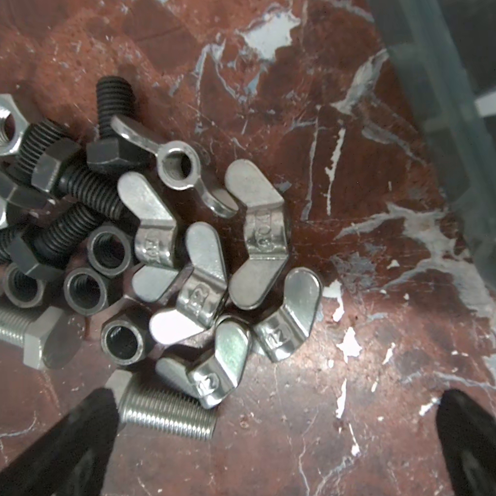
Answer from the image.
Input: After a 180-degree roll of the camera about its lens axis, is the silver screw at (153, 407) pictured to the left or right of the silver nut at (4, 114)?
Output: Left
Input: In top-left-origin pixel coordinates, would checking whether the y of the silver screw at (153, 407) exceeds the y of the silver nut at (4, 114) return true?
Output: Yes
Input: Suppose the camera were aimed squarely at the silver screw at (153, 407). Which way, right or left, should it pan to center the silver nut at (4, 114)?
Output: Left
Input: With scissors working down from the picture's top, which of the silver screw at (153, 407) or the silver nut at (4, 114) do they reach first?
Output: The silver nut
